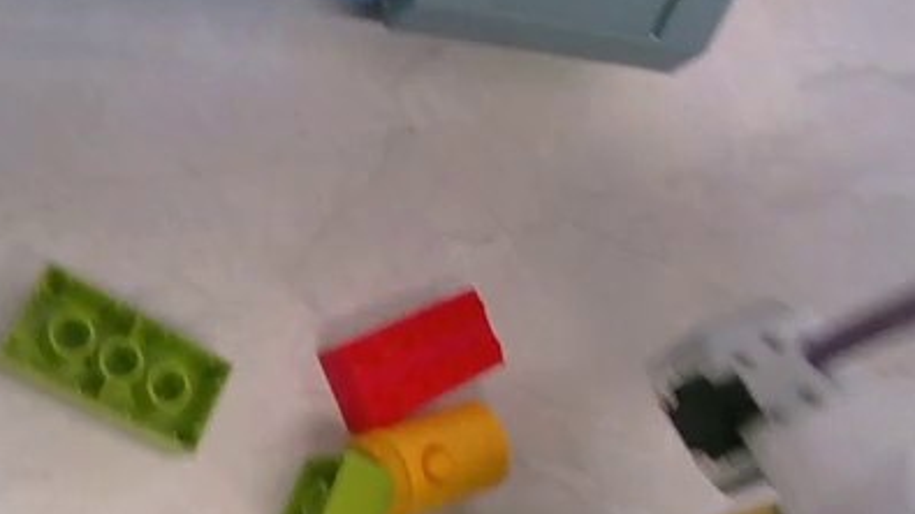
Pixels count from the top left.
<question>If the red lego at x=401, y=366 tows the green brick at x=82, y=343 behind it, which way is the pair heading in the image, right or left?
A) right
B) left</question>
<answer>A</answer>
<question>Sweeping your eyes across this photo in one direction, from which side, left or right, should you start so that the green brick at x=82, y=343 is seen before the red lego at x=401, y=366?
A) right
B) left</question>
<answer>B</answer>
